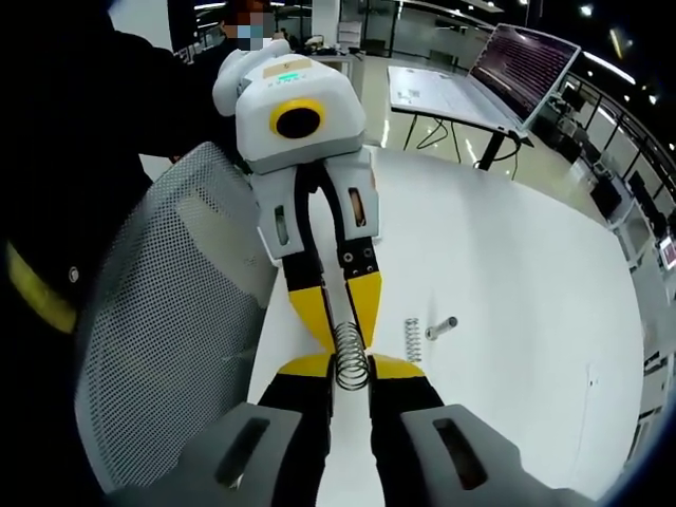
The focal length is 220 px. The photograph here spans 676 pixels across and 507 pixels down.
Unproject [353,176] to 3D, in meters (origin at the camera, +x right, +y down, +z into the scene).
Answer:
(0.004, -0.053, 0.140)

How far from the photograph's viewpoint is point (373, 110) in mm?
2095

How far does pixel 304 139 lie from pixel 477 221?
0.343 metres

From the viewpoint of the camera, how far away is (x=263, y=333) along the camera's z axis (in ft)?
0.788

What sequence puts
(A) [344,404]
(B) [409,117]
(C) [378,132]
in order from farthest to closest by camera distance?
(B) [409,117] > (C) [378,132] > (A) [344,404]

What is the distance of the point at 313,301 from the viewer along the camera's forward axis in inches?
5.22

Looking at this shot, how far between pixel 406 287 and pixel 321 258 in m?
0.117

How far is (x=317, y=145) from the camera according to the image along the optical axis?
121 mm

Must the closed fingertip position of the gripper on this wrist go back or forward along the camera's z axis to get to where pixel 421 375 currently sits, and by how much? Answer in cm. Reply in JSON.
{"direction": "back", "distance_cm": 4.4}

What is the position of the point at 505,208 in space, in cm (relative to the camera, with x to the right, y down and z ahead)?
(32.5, -10.1, 36.6)

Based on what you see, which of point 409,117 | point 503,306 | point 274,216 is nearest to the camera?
point 274,216

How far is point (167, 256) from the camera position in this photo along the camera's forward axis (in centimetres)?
15.9

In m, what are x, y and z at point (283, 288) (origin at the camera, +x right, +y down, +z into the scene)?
(-0.079, 0.039, 0.271)

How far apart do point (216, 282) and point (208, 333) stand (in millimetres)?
57

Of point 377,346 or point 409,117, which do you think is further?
point 409,117

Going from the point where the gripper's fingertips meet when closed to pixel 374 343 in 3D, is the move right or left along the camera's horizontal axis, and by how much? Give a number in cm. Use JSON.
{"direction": "right", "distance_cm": 2.7}

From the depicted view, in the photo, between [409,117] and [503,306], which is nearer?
[503,306]

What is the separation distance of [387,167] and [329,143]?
313 millimetres

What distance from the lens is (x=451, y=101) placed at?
0.306 metres

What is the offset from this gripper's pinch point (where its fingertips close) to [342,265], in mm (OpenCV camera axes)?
(-6, -57, 11)

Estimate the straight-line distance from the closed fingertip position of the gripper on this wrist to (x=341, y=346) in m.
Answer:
0.011

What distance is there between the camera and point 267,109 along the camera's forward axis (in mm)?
83

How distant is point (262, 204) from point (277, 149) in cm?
3.9

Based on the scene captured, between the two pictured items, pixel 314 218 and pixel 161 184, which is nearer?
pixel 161 184

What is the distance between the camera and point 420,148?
5.434 ft

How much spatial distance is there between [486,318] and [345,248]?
239mm

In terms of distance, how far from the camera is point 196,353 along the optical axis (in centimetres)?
18.0
